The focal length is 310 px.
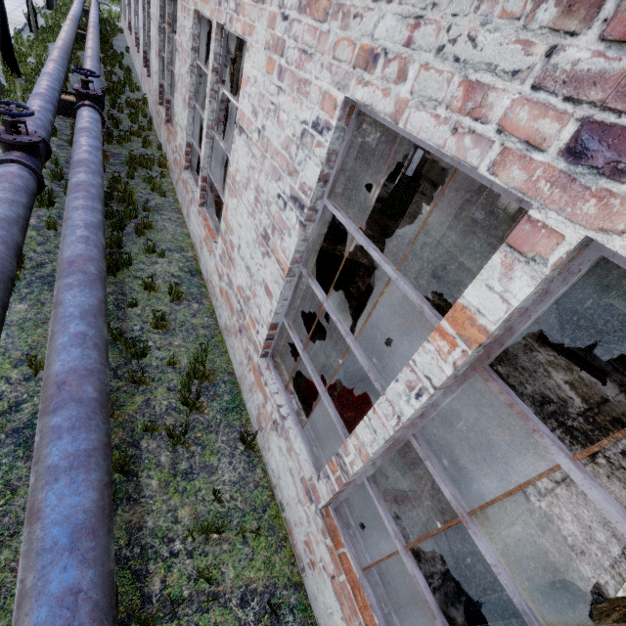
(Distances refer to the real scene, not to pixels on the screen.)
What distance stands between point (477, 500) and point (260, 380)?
3.95m

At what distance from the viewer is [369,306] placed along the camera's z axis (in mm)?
6848

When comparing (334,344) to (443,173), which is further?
(334,344)

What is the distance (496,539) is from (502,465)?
4.57ft

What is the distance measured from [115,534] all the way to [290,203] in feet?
13.1

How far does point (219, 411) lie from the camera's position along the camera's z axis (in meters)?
4.78

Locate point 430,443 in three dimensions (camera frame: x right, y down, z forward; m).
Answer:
(2.06, 2.28, 5.47)

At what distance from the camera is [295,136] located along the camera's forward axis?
3.07 meters

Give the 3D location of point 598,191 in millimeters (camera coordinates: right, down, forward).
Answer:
(1067, -456, 1171)

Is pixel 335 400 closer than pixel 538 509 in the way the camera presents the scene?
Yes

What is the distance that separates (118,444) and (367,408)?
3272 millimetres

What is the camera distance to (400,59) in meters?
1.92

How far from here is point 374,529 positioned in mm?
3889

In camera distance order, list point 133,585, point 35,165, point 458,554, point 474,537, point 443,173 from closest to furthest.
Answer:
point 474,537
point 133,585
point 458,554
point 443,173
point 35,165

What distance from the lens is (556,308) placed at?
1088 centimetres

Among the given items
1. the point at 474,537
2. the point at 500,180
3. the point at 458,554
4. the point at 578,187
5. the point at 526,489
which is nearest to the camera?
the point at 578,187

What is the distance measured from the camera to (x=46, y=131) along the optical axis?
7.18 meters

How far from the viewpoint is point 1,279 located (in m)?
3.89

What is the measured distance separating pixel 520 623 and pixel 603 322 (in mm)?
10243

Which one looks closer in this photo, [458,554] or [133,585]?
[133,585]

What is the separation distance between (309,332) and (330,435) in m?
1.59

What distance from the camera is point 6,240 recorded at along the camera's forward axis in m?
4.31

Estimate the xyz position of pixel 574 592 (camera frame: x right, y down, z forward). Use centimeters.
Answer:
(242, 258, 290)
